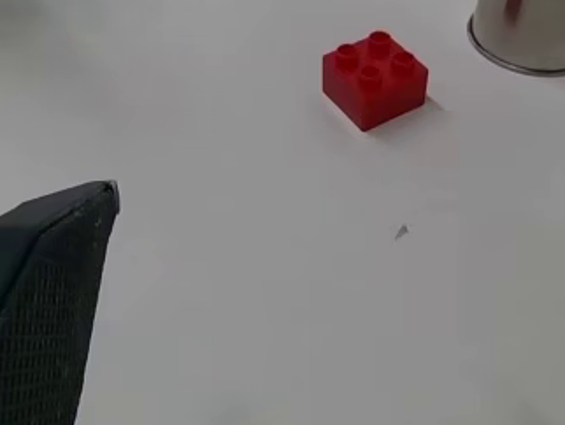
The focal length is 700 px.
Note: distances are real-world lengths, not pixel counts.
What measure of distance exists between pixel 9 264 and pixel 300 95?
223mm

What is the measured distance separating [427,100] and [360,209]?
6.5cm

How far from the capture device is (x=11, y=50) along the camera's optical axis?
0.31 metres

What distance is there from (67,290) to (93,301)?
0.01 meters

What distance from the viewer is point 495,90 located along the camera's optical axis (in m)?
0.29

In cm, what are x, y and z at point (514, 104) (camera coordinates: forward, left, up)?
(28.0, -9.5, 4.4)

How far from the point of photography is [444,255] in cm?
23.3

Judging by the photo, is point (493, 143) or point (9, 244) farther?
point (493, 143)

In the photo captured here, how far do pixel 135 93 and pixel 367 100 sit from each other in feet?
0.32

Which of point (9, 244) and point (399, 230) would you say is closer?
point (9, 244)

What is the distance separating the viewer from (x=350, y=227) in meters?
0.24

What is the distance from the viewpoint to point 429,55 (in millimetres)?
300

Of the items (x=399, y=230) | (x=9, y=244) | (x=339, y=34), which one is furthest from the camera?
(x=339, y=34)

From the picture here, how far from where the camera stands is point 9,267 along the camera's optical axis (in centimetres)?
7.1

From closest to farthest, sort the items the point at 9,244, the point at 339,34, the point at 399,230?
1. the point at 9,244
2. the point at 399,230
3. the point at 339,34

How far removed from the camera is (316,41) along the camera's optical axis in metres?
0.31

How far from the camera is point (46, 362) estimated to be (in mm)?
76

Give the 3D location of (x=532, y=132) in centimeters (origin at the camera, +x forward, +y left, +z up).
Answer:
(27.0, -9.8, 3.1)

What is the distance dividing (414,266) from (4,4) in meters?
0.24

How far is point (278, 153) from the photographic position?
26.5cm

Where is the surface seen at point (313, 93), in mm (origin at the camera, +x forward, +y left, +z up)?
(286, -13, 49)

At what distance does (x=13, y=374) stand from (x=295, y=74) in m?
0.24

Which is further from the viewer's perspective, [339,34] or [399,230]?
[339,34]
